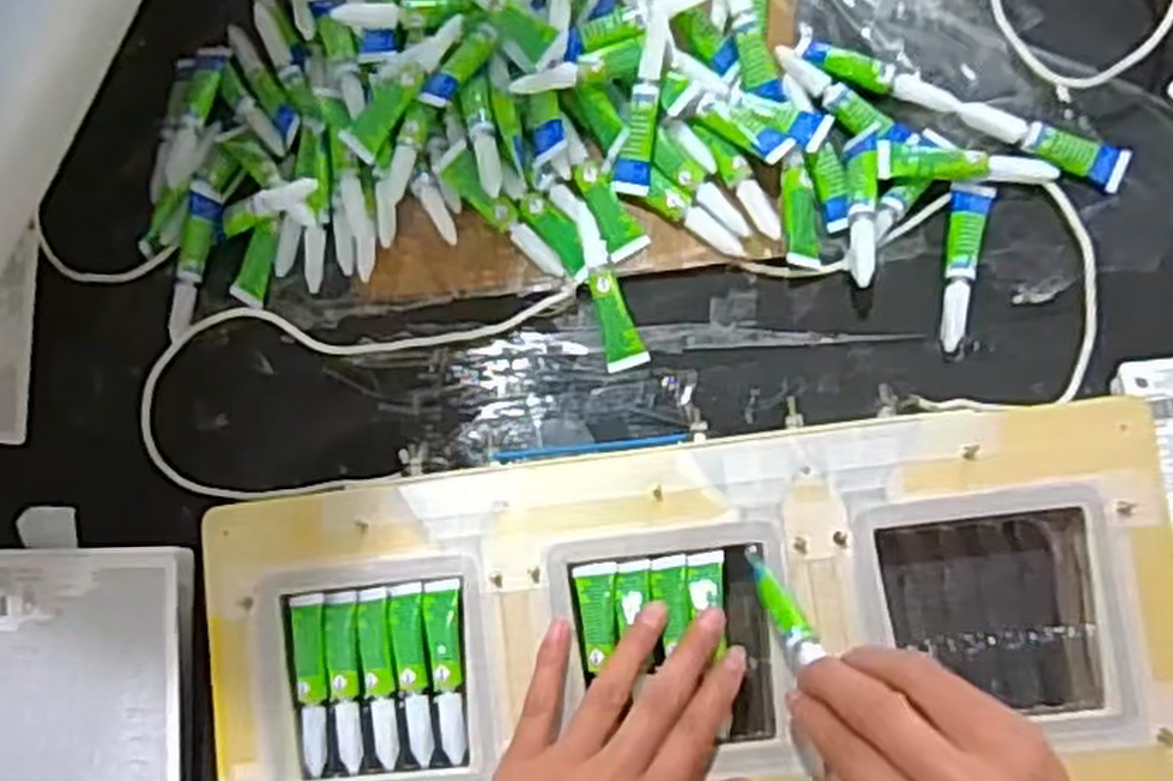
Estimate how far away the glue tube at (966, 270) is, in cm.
47.3
